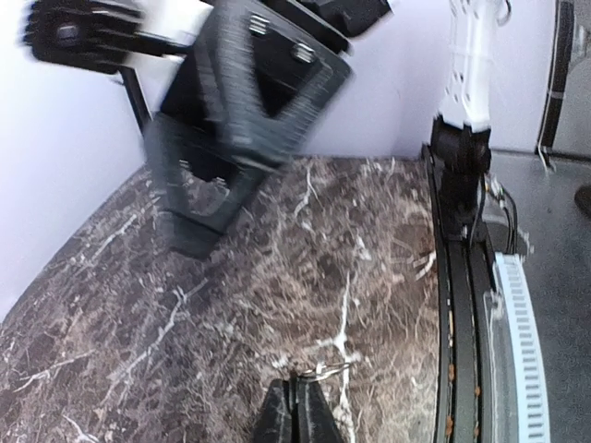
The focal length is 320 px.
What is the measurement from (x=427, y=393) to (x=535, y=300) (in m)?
0.193

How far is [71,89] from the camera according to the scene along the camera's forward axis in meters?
0.571

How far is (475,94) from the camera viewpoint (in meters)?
0.334

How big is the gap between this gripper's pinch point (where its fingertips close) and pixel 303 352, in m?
0.253

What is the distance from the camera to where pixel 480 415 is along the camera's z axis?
0.759ft

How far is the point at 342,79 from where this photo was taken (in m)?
0.105

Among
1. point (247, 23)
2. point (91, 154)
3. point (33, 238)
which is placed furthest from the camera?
point (91, 154)

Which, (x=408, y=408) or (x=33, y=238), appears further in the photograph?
(x=33, y=238)

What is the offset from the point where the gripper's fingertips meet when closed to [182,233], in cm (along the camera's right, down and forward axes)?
(-3.6, -5.1, 0.4)

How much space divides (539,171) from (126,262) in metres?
0.814

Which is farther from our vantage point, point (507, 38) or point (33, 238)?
point (33, 238)

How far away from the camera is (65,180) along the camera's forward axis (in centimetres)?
59.2

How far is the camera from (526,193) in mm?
464

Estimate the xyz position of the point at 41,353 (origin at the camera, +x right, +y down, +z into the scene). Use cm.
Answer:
(-37.7, 19.8, 35.2)

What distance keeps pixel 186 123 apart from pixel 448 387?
327 millimetres

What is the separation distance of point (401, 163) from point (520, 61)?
0.346 metres

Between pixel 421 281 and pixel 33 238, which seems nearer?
pixel 421 281

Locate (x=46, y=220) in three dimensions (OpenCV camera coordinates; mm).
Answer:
(-524, -6, 550)

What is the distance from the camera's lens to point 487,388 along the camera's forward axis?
0.817 feet

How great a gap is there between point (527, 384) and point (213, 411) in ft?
1.092

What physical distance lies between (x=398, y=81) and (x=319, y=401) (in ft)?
2.092

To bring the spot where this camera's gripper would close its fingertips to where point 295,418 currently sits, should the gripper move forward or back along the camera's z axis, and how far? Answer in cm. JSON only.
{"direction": "back", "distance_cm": 2.2}

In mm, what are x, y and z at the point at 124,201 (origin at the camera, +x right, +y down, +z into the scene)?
(-372, -48, 654)

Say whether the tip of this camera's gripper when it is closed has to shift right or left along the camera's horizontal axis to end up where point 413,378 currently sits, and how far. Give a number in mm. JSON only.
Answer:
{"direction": "right", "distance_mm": 126}

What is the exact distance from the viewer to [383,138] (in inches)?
26.13

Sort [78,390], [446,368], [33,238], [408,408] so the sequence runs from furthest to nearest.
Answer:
[33,238] > [78,390] > [446,368] > [408,408]

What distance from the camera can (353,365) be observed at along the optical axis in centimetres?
30.7
